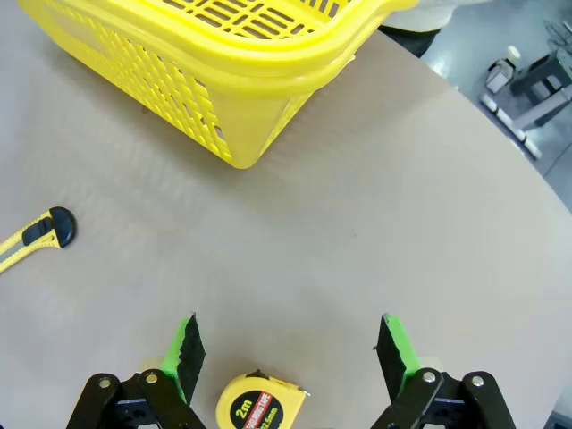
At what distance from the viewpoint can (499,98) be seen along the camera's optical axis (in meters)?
1.47

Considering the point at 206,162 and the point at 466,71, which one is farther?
the point at 466,71

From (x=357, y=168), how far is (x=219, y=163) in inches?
4.67

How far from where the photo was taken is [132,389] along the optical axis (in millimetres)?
87

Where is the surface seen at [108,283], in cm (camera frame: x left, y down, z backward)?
(14.3, 5.0, -23.2)

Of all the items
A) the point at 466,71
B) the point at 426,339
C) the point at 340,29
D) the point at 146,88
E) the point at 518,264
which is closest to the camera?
the point at 340,29

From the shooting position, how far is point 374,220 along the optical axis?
0.890 ft

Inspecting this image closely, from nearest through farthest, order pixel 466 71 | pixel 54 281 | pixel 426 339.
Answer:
pixel 54 281, pixel 426 339, pixel 466 71

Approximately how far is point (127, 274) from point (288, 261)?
130mm

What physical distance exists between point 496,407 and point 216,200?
0.23 m

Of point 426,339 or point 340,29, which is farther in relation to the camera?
point 426,339

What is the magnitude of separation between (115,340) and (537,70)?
2.05 metres

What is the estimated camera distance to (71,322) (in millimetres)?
220

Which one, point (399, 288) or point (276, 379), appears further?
point (399, 288)

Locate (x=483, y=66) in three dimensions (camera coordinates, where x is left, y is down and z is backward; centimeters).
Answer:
(-120.9, -94.8, -155.5)

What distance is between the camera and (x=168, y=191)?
0.830 feet

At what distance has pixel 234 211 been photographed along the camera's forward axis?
257mm

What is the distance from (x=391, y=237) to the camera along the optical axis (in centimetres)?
27.0

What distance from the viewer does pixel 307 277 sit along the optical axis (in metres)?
0.26

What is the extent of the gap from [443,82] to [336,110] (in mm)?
147

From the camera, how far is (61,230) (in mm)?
225

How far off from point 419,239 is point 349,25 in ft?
0.77

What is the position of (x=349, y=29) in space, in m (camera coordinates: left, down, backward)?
(-0.017, -0.052, -0.075)
